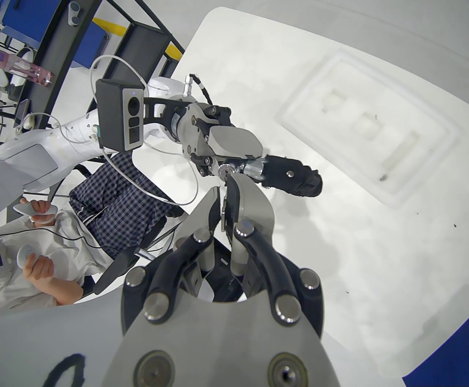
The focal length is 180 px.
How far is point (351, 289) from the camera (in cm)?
38.8
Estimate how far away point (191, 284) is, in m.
0.08
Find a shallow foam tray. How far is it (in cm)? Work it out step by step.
Location: (378, 132)
Opposite edges: (337, 166), (400, 84)
Size in pixels = √((400 - 337)² + (166 - 84)²) = 103 px
Actual size ≈ 22.3 cm
Distance = focal length × actual size / size in pixels = 180 × 22.3 / 103 = 39.0 cm
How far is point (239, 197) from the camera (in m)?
0.10
